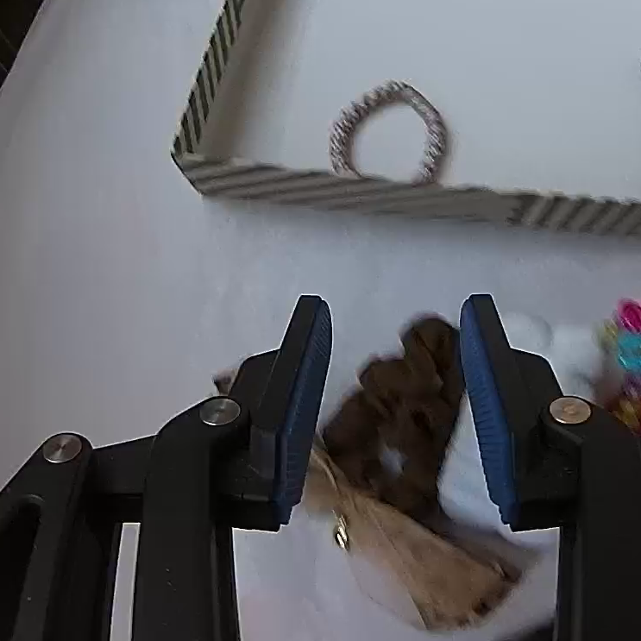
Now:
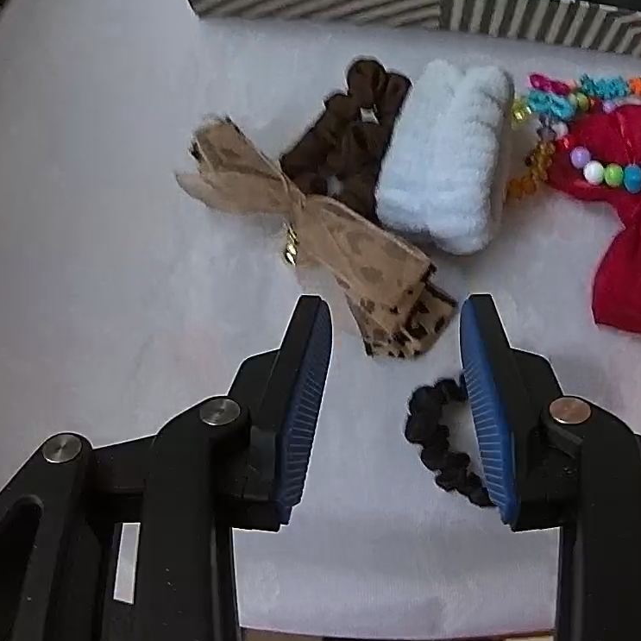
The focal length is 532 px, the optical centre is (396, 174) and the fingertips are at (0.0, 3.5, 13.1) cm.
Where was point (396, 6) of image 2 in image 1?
[456, 206]
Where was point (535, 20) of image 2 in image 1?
[626, 221]
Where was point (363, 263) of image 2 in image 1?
[427, 571]
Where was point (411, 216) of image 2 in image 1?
[481, 517]
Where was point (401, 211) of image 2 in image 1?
[470, 514]
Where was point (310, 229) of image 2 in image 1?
[364, 529]
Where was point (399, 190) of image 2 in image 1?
[467, 493]
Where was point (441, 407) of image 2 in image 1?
out of view
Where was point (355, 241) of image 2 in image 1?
[418, 550]
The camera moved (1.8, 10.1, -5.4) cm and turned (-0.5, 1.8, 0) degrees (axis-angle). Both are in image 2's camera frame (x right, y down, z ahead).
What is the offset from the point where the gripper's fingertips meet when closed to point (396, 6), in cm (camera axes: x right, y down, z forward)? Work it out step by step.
Same point in image 1: (456, 206)
Lens distortion: small
With the camera's turn undone = (456, 206) rotated by (0.5, -1.8, 0) degrees = (439, 201)
Disparity in y = 201 - 6 = 195 px
Pixels from centre = 201 - 174 = 27 px
Depth = (focal length * move down - pixels from centre * move ahead) / disparity = (532 * 10.1 - 27 * (-5.4)) / 195 = (5373.2 - (-145.8)) / 195 = 5519 / 195 = 28.3 cm
Right of the camera: about 0.0 cm
Down from the camera: about -9.3 cm
From the fingertips = (right, down, depth) - fingertips = (0.0, -9.3, 28.3) - (0.0, 3.5, 13.1) = (0.0, -12.8, 15.2) cm
Between the fingers? no
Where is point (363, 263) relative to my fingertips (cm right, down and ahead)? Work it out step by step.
Same point in image 1: (427, 571)
Lens distortion: too large to triangulate
Depth: about 20.0 cm
Right of the camera = (x - centre x) * depth / focal length = (363 - 396) * 20.0 / 532 = -1.2 cm
Down from the camera = (y - centre y) * depth / focal length = (263 - 174) * 20.0 / 532 = 3.3 cm
From the fingertips = (right, down, depth) - fingertips = (-1.2, 3.3, 20.0) - (0.0, 3.5, 13.1) = (-1.2, -0.2, 6.9) cm
Between the fingers? no
